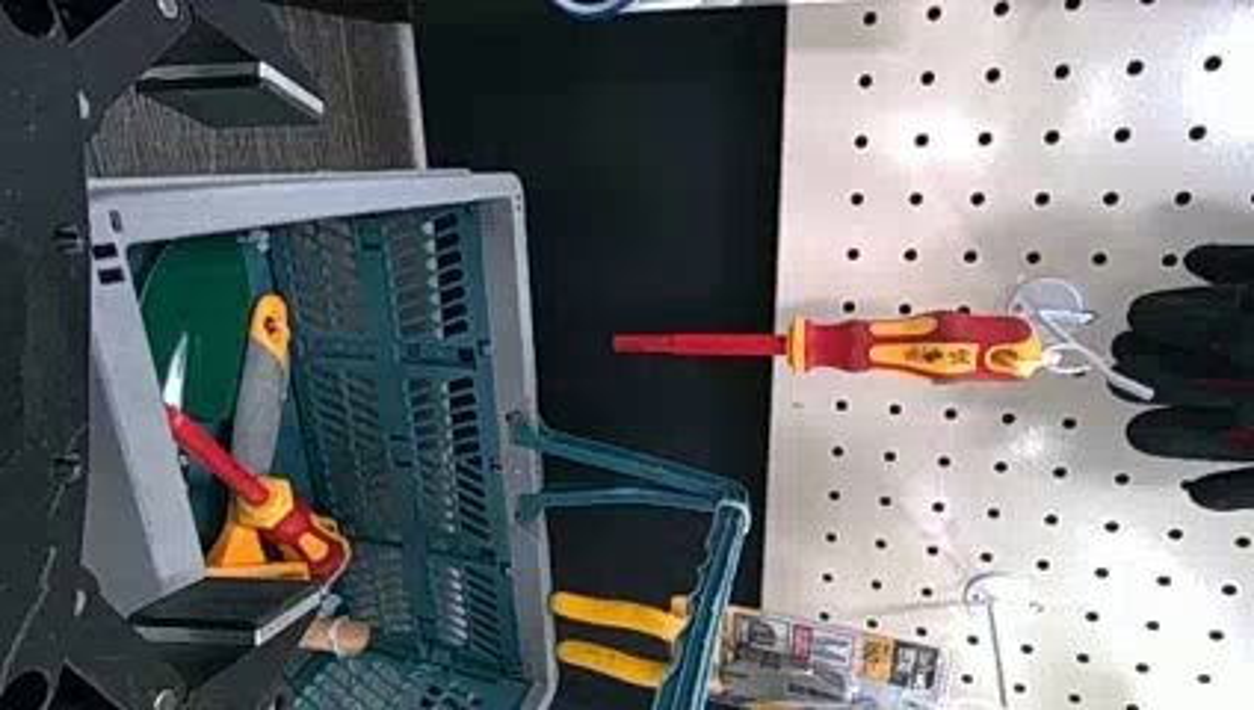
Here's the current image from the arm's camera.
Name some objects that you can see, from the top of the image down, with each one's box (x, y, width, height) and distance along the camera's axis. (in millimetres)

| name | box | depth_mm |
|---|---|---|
| white pegboard | [763, 0, 491, 710] | 318 |
| green plastic basket | [269, 204, 479, 506] | 349 |
| black glove | [1112, 246, 142, 266] | 240 |
| metal pegboard hook | [1009, 278, 144, 121] | 323 |
| gray orange handled tool | [231, 296, 59, 177] | 322 |
| red yellow screwdriver | [615, 311, 426, 71] | 261 |
| red yellow screwdriver | [163, 334, 189, 246] | 303 |
| metal pegboard hook | [964, 571, 80, 136] | 372 |
| yellow handled pliers | [550, 592, 136, 97] | 365 |

